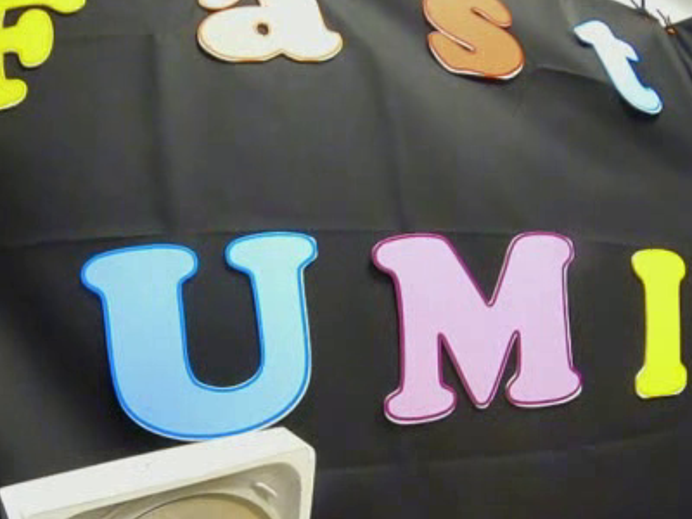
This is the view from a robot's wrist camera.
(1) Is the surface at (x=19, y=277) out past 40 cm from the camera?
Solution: Yes
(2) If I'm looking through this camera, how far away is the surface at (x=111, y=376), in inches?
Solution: 26.8 in, roughly.
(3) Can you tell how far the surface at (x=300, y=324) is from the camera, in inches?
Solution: Around 30.3 in.
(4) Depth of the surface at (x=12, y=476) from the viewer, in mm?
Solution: I'd say 601 mm.
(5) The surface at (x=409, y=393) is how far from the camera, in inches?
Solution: Approximately 31.2 in.
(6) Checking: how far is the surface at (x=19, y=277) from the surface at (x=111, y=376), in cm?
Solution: I'd say 20.8 cm.
